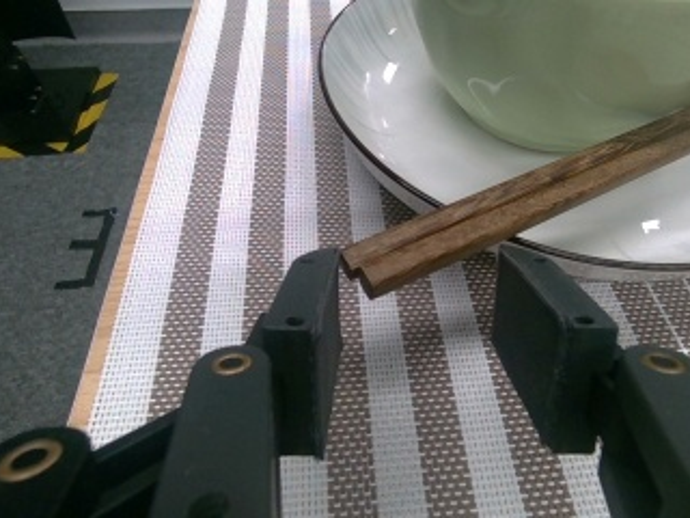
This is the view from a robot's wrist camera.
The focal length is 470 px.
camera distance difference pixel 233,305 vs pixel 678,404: 3.4 inches
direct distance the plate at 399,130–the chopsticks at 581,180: 3.2 inches
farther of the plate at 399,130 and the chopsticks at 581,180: The plate
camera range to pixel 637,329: 5.2 inches
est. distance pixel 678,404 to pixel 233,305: 4.5 inches
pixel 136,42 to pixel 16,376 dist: 42.4 inches
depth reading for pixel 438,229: 3.8 inches
